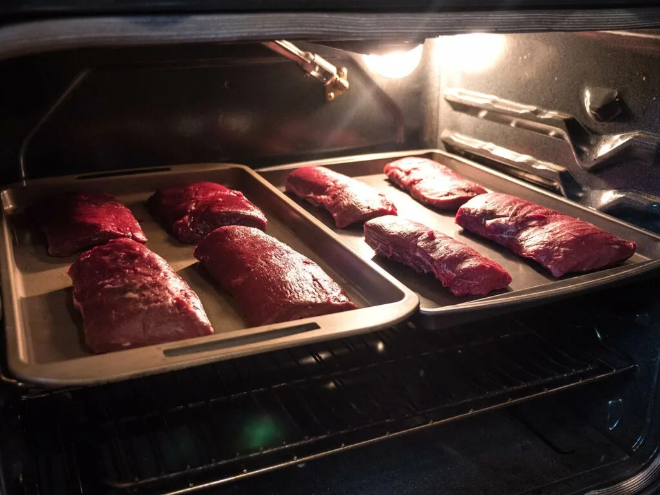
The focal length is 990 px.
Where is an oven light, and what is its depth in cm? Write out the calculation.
Location: (394, 62)
Opposite edges: (367, 66), (421, 59)
Size in pixels = √((421 − 367)² + (66 − 59)²) = 54 px
Physical size ≈ 6.4 cm
Distance from the camera = focal length × physical size / size in pixels = 990 × 6.4 / 54 = 117.3 cm
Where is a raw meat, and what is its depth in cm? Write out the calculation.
Location: (543, 234)
Opposite edges: (460, 209), (626, 258)
Size in pixels = √((626 − 460)² + (258 − 209)²) = 173 px
Physical size ≈ 17.6 cm
Distance from the camera = focal length × physical size / size in pixels = 990 × 17.6 / 173 = 100.7 cm
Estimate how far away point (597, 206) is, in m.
1.04
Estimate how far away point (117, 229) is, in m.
1.01
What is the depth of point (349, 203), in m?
1.08
